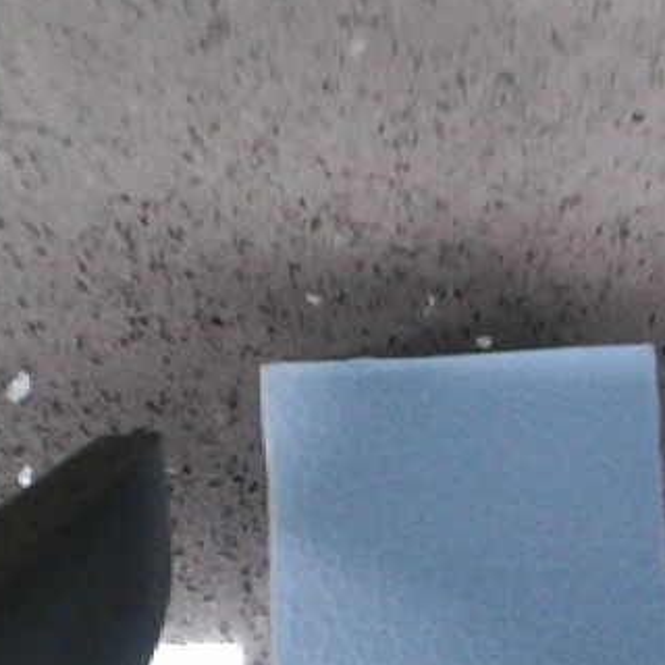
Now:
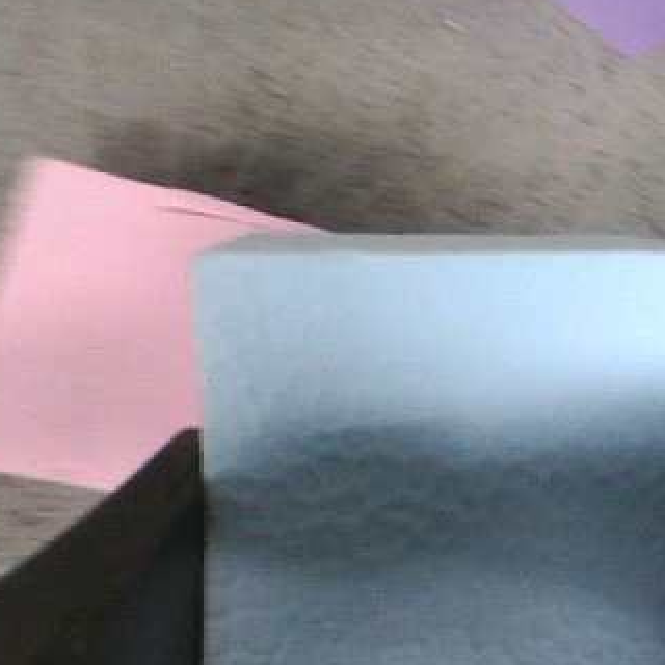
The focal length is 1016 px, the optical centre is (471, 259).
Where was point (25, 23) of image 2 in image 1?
out of view
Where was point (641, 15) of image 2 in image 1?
out of view
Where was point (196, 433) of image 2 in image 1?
on the gripper
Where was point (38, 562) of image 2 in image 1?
on the gripper
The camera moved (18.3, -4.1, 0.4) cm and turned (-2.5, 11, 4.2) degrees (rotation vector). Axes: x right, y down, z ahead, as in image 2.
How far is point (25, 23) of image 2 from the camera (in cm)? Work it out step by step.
Same point in image 1: out of view, so can't triangulate
Depth by eye ≈ 25.6 cm
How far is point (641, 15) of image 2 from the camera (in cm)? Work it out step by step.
Same point in image 1: out of view, so can't triangulate
Depth by eye ≈ 28.4 cm
